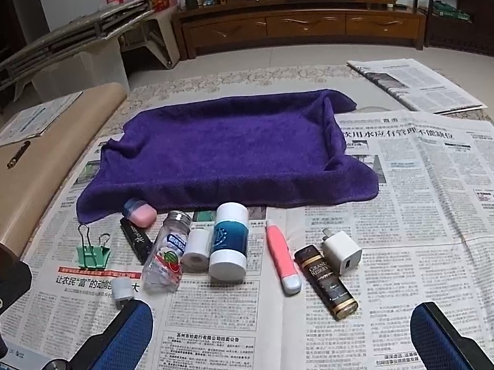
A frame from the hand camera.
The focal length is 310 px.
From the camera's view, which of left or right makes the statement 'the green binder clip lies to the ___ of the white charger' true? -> Left
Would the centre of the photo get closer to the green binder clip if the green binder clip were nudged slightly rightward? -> Yes
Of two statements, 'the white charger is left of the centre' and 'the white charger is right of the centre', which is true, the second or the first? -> The second
